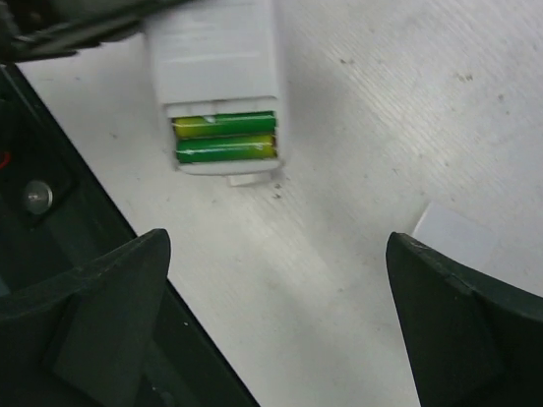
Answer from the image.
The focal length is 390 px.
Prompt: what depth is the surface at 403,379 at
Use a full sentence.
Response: From the lens, the surface at 403,379 is about 10.5 in away.

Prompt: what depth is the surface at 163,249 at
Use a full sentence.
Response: From the lens, the surface at 163,249 is about 5.8 in away.

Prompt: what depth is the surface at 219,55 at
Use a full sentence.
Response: From the lens, the surface at 219,55 is about 5.8 in away.

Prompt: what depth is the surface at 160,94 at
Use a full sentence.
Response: From the lens, the surface at 160,94 is about 6.1 in away.

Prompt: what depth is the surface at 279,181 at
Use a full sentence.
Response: From the lens, the surface at 279,181 is about 11.3 in away.

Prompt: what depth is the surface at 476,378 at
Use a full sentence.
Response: From the lens, the surface at 476,378 is about 3.2 in away.

